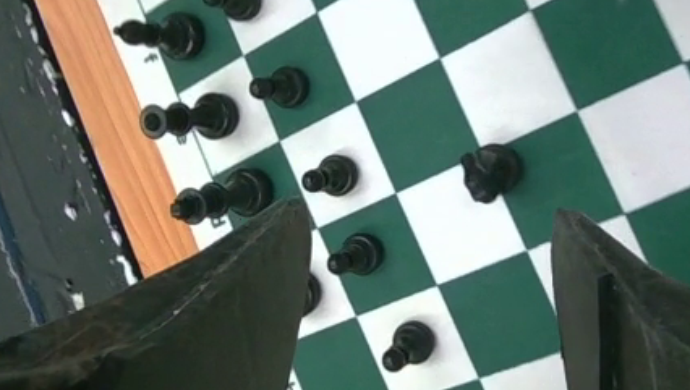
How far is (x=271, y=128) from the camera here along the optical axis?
0.280 metres

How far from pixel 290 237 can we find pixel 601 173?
0.125 meters

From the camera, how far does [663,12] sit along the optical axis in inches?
7.97

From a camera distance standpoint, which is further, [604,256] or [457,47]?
[457,47]

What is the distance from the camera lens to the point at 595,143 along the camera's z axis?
0.720ft

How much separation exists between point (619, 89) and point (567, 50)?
0.021 meters

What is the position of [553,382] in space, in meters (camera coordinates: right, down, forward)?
(0.073, 0.066, 0.241)

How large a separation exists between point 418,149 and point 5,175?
0.215 m

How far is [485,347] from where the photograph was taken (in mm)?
251

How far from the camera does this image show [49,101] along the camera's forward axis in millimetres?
337

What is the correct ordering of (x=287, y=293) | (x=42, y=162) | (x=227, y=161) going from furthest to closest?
(x=42, y=162) > (x=227, y=161) > (x=287, y=293)

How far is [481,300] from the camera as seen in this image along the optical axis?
0.817 feet

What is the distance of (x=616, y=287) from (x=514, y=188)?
0.477 ft

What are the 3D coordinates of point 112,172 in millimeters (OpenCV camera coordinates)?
(-100, -11, 325)

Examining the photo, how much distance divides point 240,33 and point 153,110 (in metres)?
0.048

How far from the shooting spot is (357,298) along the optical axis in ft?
0.897

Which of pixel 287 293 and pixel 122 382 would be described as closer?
pixel 122 382

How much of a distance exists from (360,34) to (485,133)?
0.060 m

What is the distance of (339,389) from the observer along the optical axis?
28.5cm

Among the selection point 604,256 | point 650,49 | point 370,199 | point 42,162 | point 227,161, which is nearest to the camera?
point 604,256

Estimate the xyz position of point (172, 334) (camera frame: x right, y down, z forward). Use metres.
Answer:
(-0.020, 0.016, 0.087)

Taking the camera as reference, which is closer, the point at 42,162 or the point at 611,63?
the point at 611,63

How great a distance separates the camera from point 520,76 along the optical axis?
22.8cm
